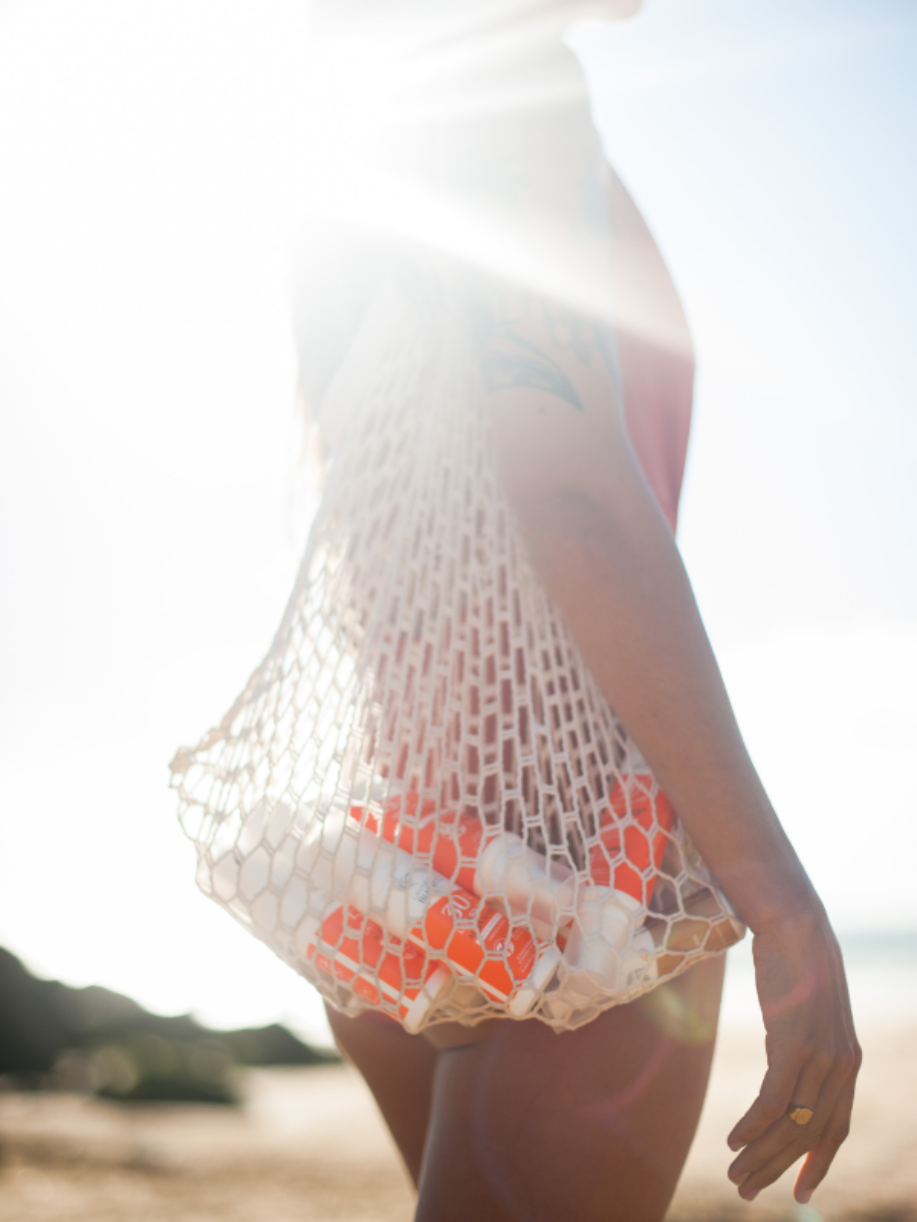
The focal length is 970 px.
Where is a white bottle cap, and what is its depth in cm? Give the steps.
Location: (599, 938)
Opposite edges: (586, 995), (610, 888)
Apparent span = sqrt((610 - 586)**2 + (995 - 888)**2) = 110 px
Actual span ~ 5.7 cm
Distance from the camera = focal length * actual span / apparent span = 970 * 5.7 / 110 = 50.3 cm
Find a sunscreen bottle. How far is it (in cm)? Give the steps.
Location: (430, 912)
Opposite edges: (307, 836), (546, 986)
Apparent span = sqrt((546 - 307)**2 + (986 - 836)**2) = 282 px
Actual span ~ 15.0 cm
Distance from the camera = focal length * actual span / apparent span = 970 * 15.0 / 282 = 51.6 cm
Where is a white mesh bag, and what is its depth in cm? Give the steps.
Location: (436, 737)
Opposite edges: (381, 290), (497, 1011)
Apparent span = sqrt((497 - 381)**2 + (1011 - 290)**2) = 730 px
Actual span ~ 43.0 cm
Distance from the camera = focal length * actual span / apparent span = 970 * 43.0 / 730 = 57.1 cm
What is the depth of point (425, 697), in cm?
58.4
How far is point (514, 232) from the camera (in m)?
0.59
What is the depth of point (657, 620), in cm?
51.9
